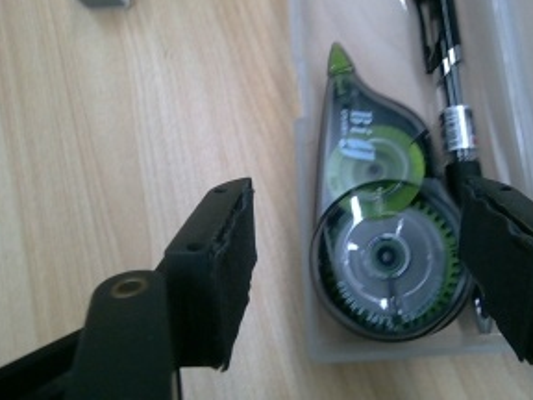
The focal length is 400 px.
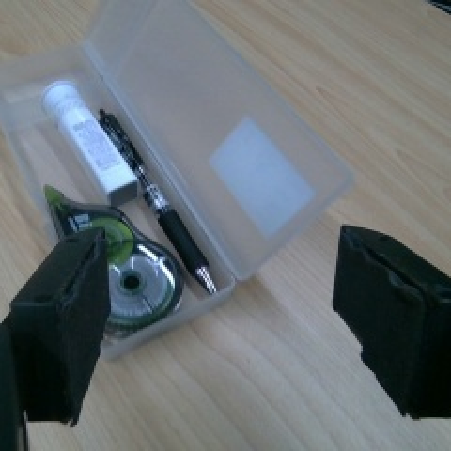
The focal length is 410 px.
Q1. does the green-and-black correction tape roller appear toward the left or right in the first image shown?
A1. Right.

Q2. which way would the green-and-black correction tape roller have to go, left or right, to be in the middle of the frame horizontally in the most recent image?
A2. Right.

